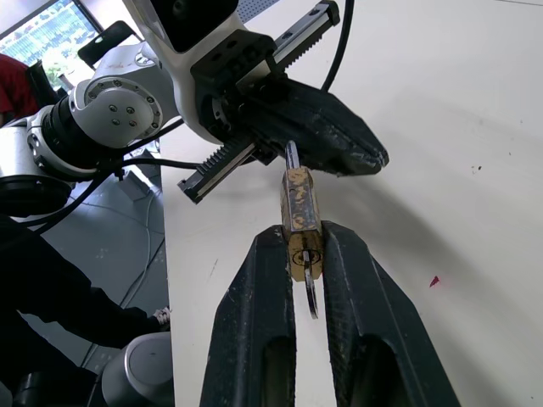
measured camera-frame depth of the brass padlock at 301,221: 9.1 cm
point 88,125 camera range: 23.2 cm
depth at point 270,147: 15.6 cm
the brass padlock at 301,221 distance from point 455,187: 14.9 cm
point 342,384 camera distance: 6.5 cm
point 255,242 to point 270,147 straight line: 7.8 cm
